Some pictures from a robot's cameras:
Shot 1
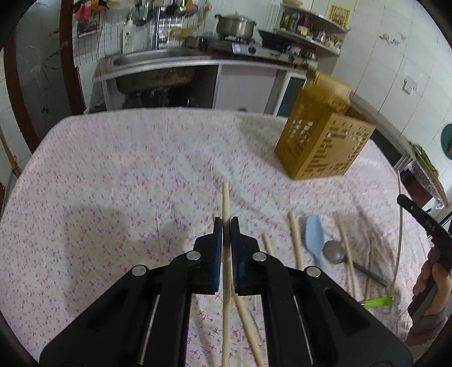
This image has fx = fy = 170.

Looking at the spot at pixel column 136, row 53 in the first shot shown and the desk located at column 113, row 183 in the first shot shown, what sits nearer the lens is the desk located at column 113, row 183 in the first shot shown.
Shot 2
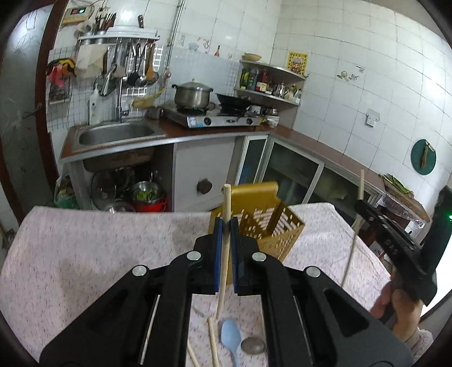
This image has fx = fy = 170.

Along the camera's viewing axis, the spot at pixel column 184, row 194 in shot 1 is 21.9 cm out.
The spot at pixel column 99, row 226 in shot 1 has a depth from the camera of 16.5 cm.
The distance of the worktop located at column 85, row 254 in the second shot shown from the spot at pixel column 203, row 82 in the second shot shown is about 159.2 cm.
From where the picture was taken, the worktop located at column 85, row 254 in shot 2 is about 24.7 cm away.
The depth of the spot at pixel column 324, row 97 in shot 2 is 150.0 cm.
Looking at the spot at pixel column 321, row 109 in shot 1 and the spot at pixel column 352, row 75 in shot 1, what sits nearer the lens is the spot at pixel column 321, row 109 in shot 1.
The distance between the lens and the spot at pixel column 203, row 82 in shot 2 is 143.1 cm.
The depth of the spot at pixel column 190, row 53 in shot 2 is 118.0 cm.
